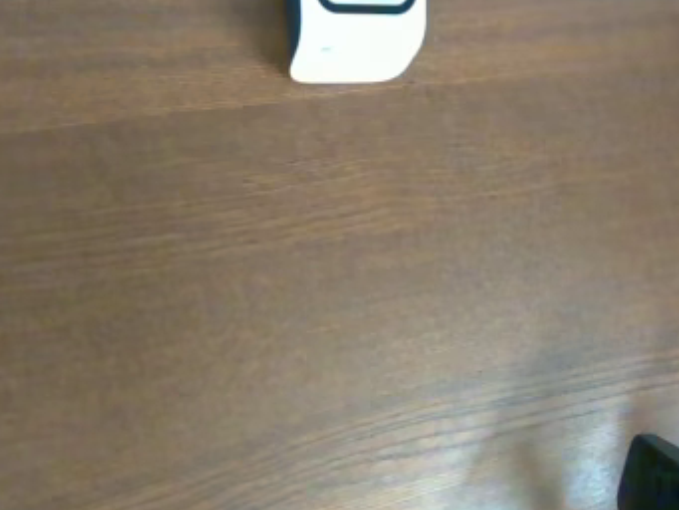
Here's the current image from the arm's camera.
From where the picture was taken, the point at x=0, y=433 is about 15.3 in away.
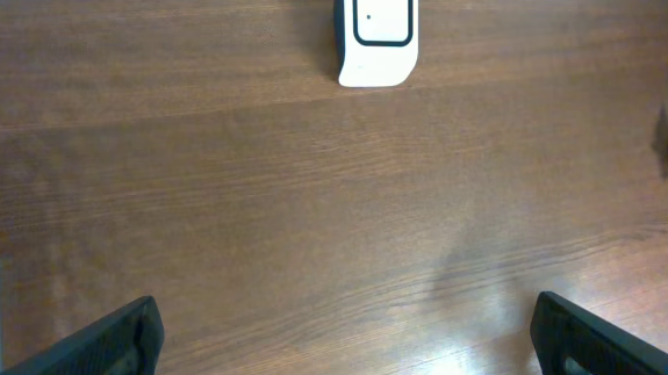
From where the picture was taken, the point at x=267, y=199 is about 17.4 in away.
